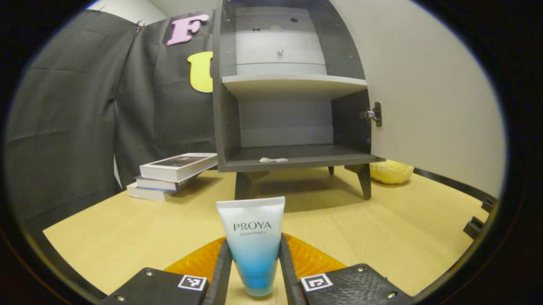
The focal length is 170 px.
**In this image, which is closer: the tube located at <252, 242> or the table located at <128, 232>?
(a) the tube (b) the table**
a

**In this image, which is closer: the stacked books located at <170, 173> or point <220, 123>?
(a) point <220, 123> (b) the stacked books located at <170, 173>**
a

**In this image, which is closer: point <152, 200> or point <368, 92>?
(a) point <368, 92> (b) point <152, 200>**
a

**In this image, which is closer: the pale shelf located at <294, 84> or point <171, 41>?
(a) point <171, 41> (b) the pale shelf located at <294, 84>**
b

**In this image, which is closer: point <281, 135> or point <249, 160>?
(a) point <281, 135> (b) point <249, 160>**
b

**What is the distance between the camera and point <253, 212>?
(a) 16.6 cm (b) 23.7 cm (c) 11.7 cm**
c

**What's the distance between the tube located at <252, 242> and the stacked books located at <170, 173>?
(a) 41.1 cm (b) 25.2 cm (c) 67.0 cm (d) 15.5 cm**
a

